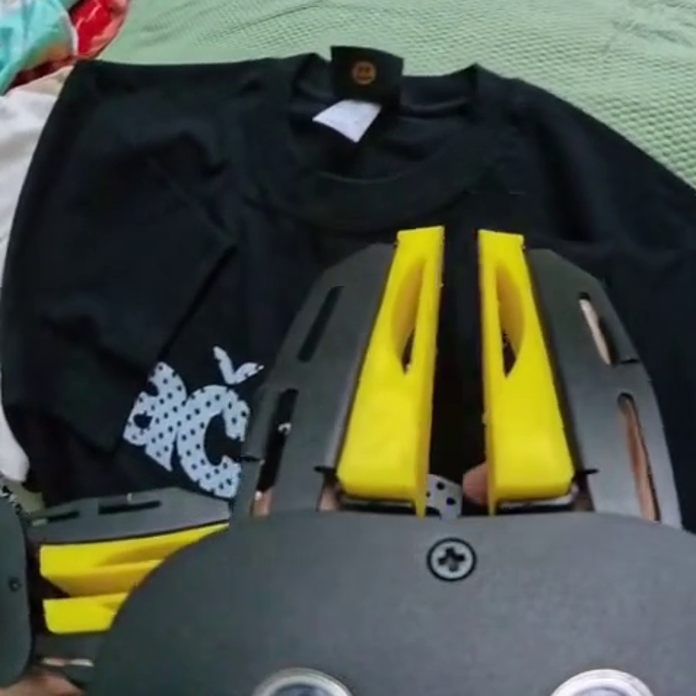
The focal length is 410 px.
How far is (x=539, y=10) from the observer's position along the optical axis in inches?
9.93

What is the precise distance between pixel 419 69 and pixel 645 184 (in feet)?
0.680

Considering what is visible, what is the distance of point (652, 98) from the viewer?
20.1 cm

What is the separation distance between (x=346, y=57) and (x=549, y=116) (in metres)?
0.154

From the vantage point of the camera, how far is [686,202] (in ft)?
0.617

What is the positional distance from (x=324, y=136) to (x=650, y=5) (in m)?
0.350

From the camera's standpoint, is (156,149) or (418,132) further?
(156,149)

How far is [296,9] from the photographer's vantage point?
1.138 feet

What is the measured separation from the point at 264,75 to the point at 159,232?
16.3 centimetres

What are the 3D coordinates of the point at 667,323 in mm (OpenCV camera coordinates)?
(180, -6, 185)

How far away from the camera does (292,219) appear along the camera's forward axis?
0.966 ft

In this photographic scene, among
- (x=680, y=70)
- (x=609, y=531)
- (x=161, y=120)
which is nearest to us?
(x=609, y=531)

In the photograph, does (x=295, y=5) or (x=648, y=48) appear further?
(x=295, y=5)

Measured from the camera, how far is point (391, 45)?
29.6 cm

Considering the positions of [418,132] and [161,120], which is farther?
[161,120]

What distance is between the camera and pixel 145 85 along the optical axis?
304mm

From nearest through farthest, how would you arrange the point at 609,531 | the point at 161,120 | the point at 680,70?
1. the point at 609,531
2. the point at 680,70
3. the point at 161,120

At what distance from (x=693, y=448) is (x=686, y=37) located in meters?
0.354

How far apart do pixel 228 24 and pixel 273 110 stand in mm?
205

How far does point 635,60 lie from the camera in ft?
0.697

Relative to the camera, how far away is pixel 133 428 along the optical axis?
34.2 centimetres

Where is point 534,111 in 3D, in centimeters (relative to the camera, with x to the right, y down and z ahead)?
(12.1, -15.9, 22.3)

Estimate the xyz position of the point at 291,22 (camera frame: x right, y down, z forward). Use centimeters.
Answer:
(-8.3, -32.8, 34.5)
